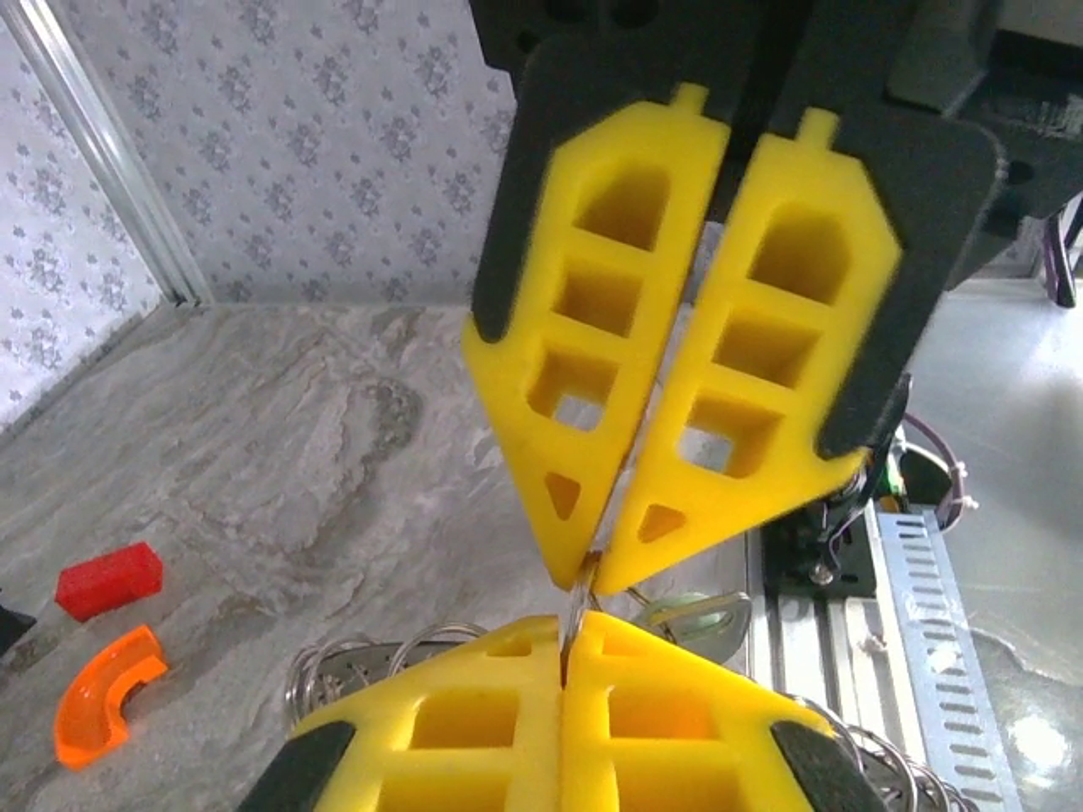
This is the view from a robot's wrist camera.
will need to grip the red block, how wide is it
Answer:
3.9 centimetres
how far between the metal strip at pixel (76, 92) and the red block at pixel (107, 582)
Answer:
58.2 centimetres
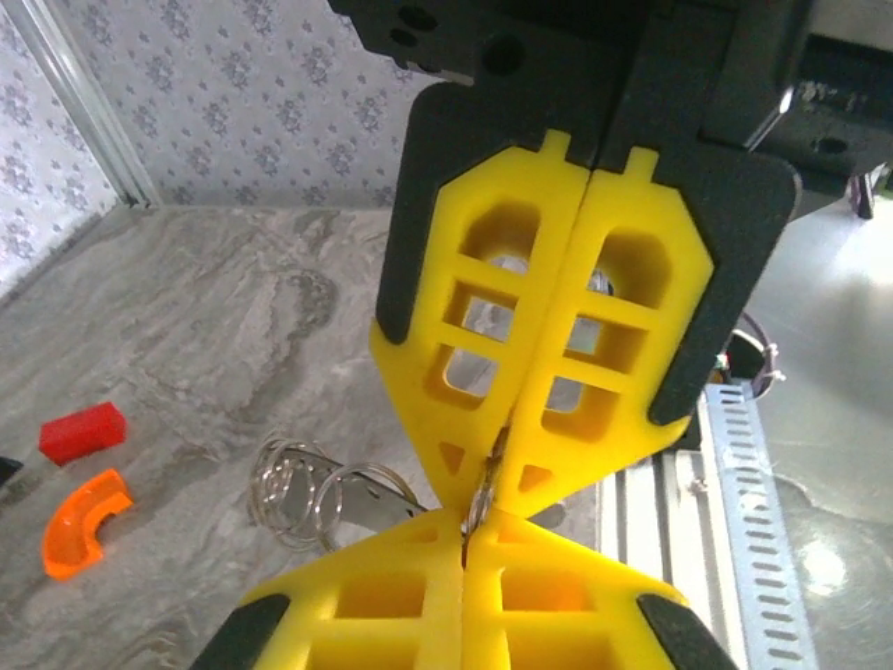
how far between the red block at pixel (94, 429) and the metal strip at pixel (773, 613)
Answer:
55.4 centimetres
